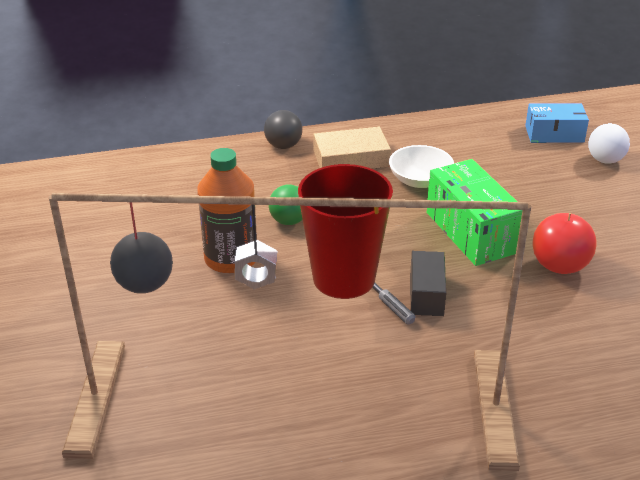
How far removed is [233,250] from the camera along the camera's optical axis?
116.1 cm

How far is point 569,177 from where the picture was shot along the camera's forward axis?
134.6 centimetres

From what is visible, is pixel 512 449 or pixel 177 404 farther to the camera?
pixel 177 404

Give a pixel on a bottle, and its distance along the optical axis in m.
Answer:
(225, 218), 1.130 m

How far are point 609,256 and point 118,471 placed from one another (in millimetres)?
657

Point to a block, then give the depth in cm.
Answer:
[427,283], 110.6 cm

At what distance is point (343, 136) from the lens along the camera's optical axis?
1377mm

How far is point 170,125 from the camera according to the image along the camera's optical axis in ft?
10.518

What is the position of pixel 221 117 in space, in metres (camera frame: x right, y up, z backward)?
(-0.336, 0.417, -3.246)

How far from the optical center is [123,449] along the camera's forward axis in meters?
0.963

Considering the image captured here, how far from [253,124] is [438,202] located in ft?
7.936

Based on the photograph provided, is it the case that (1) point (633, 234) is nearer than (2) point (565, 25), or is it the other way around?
(1) point (633, 234)

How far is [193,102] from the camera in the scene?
10.919 feet

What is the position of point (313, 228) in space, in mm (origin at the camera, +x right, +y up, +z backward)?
(-6, 10, -869)

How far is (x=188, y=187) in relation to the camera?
1.330 metres

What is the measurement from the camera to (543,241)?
1.148 metres

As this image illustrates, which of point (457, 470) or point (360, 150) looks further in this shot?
point (360, 150)

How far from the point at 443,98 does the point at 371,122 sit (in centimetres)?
193.5

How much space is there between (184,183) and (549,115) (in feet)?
1.780
